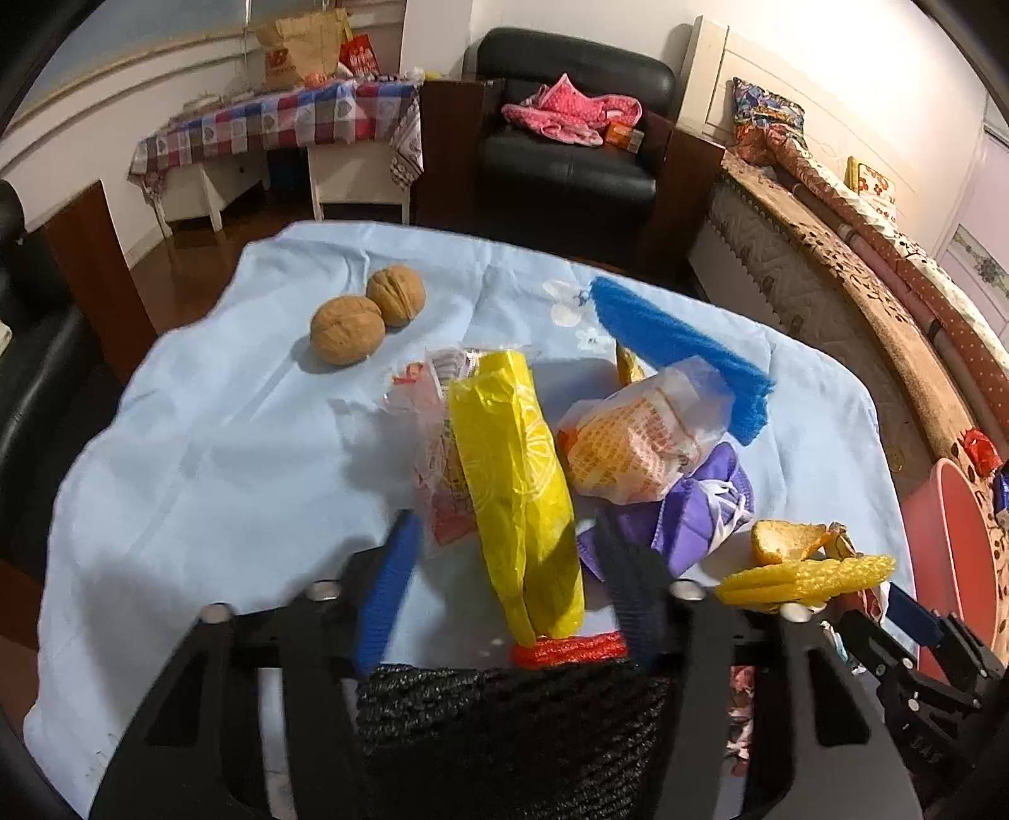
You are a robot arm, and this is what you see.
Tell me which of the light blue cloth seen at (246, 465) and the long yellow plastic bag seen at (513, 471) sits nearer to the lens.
The long yellow plastic bag.

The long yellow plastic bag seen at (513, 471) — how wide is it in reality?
1.2 inches.

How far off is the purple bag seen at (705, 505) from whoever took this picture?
5.6 inches.

